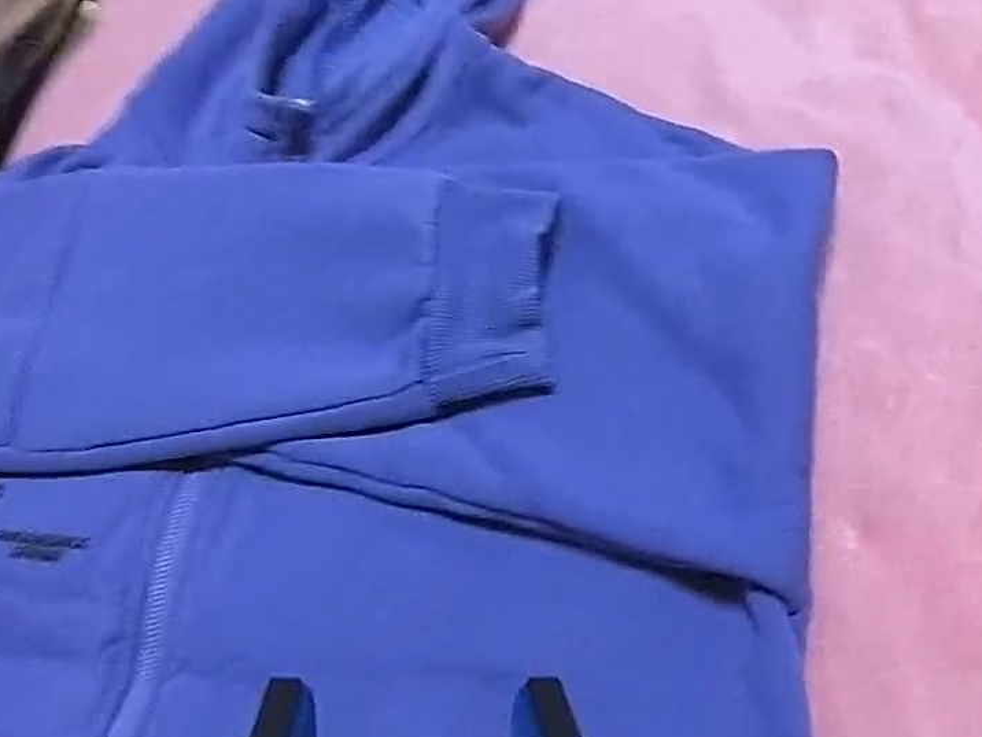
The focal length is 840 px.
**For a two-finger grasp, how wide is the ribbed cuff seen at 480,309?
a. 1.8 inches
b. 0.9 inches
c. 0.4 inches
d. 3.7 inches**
a.

